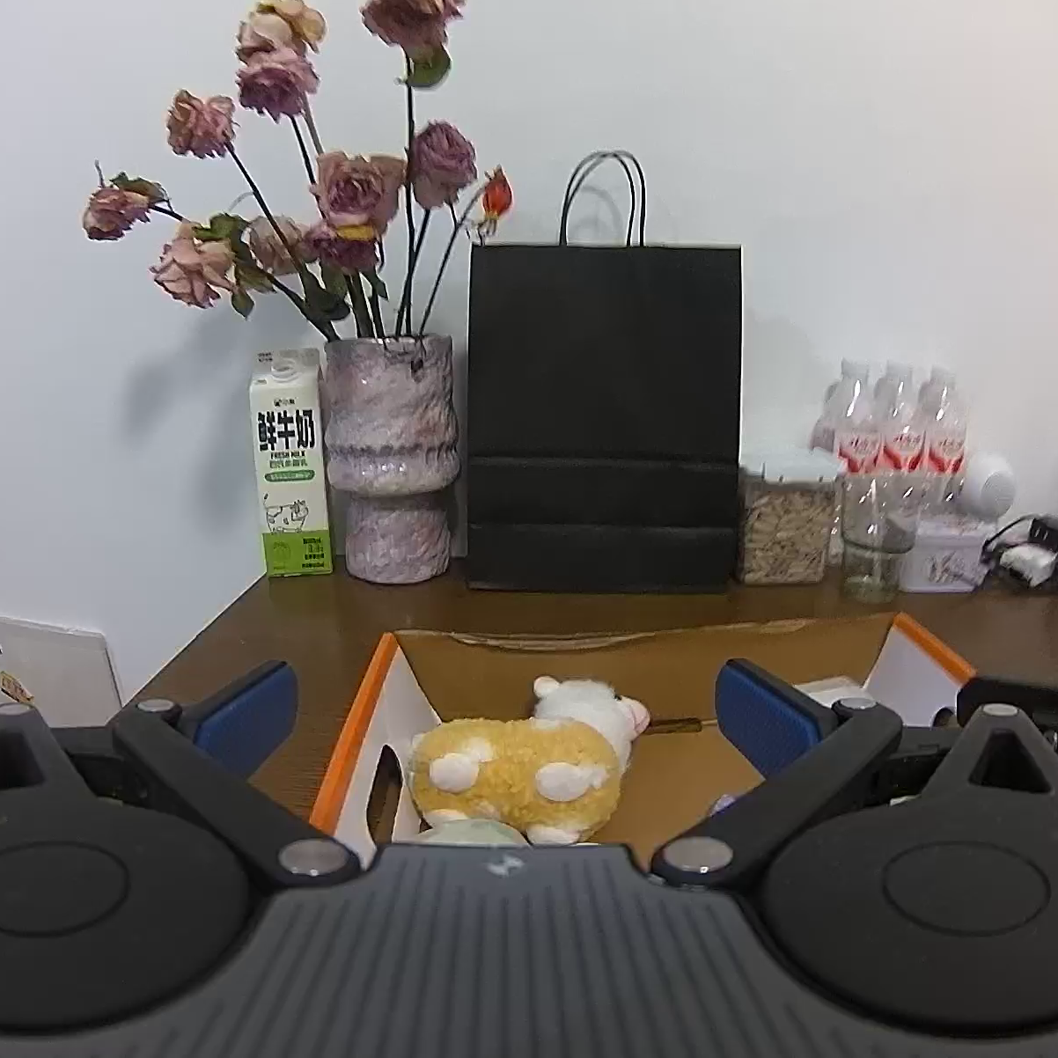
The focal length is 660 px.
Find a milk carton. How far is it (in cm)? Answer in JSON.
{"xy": [285, 416], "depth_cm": 63.0}
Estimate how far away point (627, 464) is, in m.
0.601
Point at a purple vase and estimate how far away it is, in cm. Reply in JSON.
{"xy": [388, 392], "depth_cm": 58.9}
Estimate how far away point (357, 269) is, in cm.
52.6
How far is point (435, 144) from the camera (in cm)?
47.9
